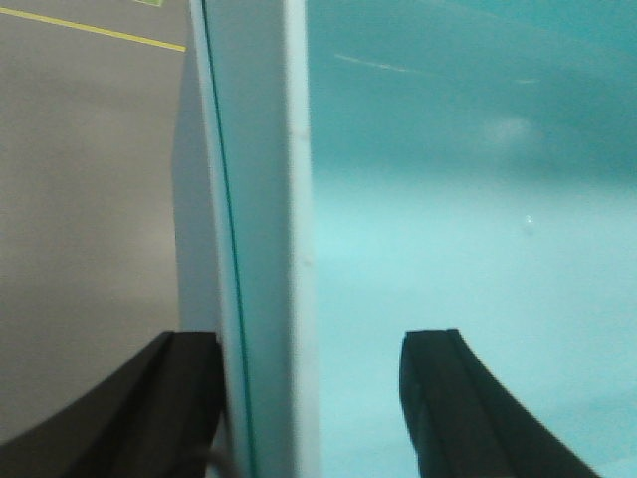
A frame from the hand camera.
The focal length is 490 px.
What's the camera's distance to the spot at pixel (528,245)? It's about 23.4 centimeters away.
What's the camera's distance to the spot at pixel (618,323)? It's about 26.2 centimeters away.
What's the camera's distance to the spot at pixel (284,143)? It's about 8.6 centimeters away.
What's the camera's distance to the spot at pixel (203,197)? It's about 14.1 centimeters away.
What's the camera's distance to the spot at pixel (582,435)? It's about 23.5 centimeters away.
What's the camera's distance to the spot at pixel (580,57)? It's about 26.7 centimeters away.
